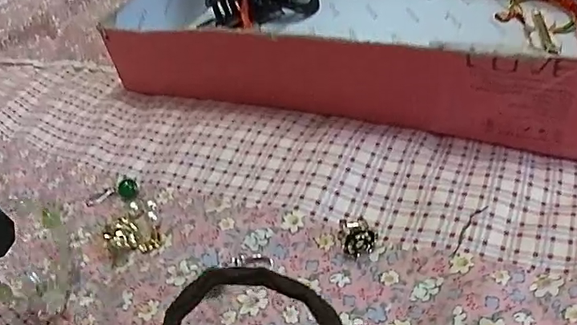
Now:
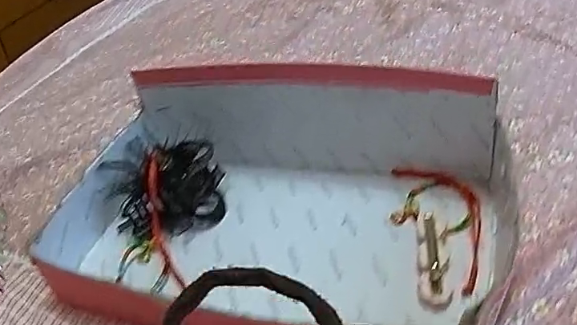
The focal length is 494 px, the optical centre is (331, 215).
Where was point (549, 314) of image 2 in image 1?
out of view
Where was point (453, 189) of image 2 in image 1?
[553, 3]
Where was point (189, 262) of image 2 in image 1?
hidden
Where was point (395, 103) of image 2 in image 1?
out of view
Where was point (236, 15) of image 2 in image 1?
out of view
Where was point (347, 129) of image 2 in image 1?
out of view
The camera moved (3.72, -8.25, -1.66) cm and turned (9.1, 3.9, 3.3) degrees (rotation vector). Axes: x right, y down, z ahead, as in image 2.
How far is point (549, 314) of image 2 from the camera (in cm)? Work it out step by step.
Match in image 1: out of view, so can't triangulate
Depth by eye ~ 23.5 cm
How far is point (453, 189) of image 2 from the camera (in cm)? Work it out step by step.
Match in image 1: (553, 3)
Lens distortion: too large to triangulate
Depth by eye ~ 32.2 cm
